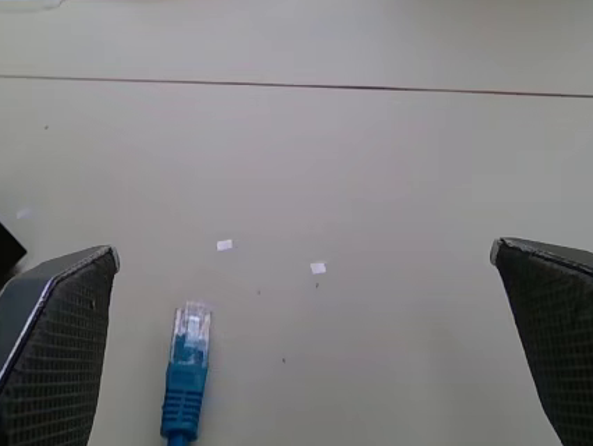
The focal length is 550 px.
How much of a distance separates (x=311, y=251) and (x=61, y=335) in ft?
0.415

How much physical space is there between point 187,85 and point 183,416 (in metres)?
0.188

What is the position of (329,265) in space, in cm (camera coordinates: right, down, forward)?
(1.1, 1.4, 18.6)

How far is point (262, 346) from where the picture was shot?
6.63 inches

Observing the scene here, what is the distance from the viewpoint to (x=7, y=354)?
60 millimetres

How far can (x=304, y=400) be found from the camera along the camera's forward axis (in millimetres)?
153

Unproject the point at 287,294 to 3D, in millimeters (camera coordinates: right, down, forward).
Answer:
(-3, 24, 181)

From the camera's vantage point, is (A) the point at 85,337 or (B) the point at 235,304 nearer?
(A) the point at 85,337

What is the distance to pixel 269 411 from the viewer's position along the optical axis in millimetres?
153

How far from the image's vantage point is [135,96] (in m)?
0.287

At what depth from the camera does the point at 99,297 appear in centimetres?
8.9

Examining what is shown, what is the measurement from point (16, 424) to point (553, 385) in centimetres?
7.5

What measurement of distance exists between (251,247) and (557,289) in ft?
0.411

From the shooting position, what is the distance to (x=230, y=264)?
0.634 ft

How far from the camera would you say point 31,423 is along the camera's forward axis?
0.061 meters

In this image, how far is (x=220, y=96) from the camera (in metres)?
0.274

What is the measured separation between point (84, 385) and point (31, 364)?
0.67 inches

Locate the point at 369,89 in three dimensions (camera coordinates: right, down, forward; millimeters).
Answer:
(33, -61, 258)

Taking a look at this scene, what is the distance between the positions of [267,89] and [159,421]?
17.1cm
